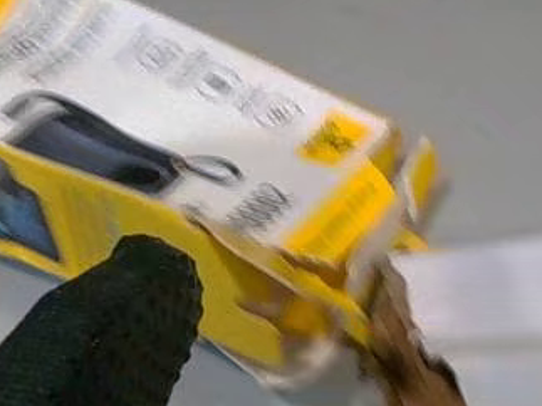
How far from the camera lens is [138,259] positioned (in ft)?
0.303

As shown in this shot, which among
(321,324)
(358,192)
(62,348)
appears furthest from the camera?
(358,192)

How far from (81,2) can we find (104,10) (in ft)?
0.038

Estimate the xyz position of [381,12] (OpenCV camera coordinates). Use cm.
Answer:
(6.0, -10.1, 36.0)

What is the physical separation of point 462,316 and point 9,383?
134mm

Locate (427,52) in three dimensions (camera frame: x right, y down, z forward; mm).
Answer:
(76, -72, 322)

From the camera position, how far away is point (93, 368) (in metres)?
0.072

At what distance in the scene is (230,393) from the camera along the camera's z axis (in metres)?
0.170

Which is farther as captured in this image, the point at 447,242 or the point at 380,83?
the point at 380,83

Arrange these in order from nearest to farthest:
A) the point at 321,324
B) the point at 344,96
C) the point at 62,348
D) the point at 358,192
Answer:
the point at 62,348 < the point at 321,324 < the point at 358,192 < the point at 344,96

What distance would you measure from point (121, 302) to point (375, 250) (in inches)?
4.67

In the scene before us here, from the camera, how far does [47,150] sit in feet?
0.711

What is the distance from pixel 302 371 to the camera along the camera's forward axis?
15.3cm

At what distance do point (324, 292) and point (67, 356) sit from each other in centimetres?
10.0

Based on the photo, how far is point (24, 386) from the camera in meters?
0.067

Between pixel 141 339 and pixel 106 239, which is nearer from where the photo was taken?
pixel 141 339

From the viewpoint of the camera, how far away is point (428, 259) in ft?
0.640

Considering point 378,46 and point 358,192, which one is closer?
point 358,192

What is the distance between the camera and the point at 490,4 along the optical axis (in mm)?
376

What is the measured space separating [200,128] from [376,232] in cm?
6.8

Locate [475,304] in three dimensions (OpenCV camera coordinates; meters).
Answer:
(0.057, 0.028, 0.181)

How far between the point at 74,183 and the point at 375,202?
0.081m

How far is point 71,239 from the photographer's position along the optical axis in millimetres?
175
